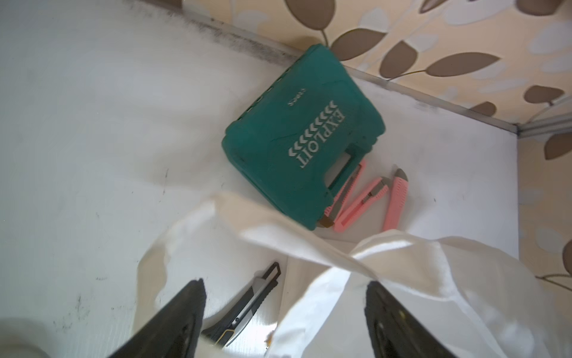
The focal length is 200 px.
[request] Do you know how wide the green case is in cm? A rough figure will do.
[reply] 24
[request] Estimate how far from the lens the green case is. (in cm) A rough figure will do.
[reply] 32
